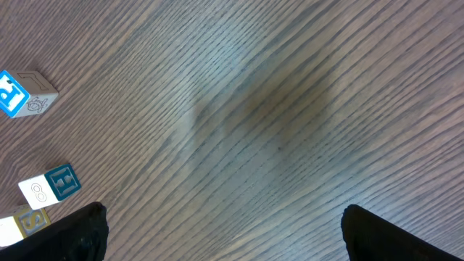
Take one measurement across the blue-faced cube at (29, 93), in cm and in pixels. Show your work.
Actual span ≈ 4.1 cm
Endpoints: (29, 71), (29, 114)
Span in pixels = 114 − 71 = 43 px
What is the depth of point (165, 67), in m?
0.211
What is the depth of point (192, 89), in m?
0.212
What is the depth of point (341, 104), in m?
0.200
